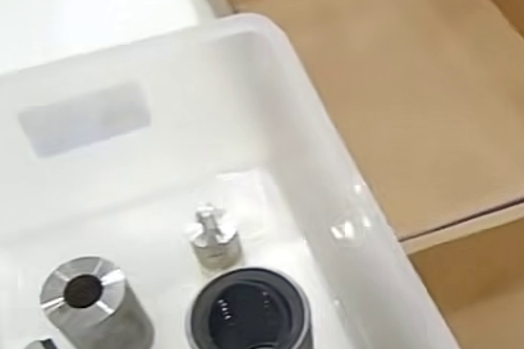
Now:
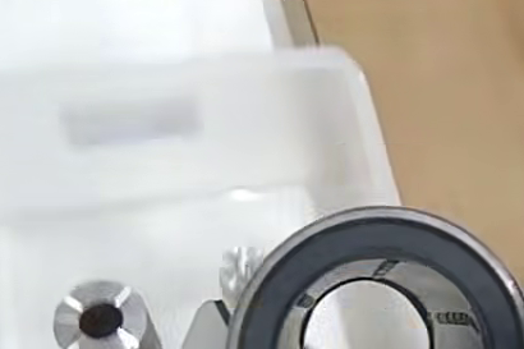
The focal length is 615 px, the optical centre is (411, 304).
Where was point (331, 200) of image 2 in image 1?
[291, 174]
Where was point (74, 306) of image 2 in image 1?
[58, 278]
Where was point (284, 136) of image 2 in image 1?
[231, 114]
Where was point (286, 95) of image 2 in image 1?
[221, 69]
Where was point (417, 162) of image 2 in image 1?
[364, 127]
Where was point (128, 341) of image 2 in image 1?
[110, 305]
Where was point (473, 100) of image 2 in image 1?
[410, 64]
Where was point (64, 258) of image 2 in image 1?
[53, 267]
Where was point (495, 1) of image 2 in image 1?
out of view
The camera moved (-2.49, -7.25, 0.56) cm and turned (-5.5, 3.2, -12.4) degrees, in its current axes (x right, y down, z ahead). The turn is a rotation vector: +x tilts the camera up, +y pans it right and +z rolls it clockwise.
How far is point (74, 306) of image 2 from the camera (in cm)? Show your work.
Same point in image 1: (58, 278)
Lens distortion: small
Without the rotation = (58, 278) rotated by (5.5, -3.2, 12.4) degrees = (26, 134)
Shift in y = 134 − 306 = -172 px
Pixels from centre = 134 − 304 = -170 px
Depth = (focal length × move down − pixels from centre × move ahead) ÷ shift = (615 × (-7.25) − (-170) × 0.56) ÷ (-172) = (-4458.75 − (-95.2)) ÷ (-172) = -4363.55 ÷ (-172) = 25.4 cm
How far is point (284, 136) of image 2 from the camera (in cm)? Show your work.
Same point in image 1: (231, 114)
Lens distortion: small
Without the rotation = (231, 114) rotated by (5.5, -3.2, 12.4) degrees = (240, 3)
Shift in y = 3 − 136 = -133 px
Pixels from centre = 3 − 304 = -301 px
Depth = (focal length × move down − pixels from centre × move ahead) ÷ shift = (615 × (-7.25) − (-301) × 0.56) ÷ (-133) = (-4458.75 − (-168.56)) ÷ (-133) = -4290.19 ÷ (-133) = 32.3 cm
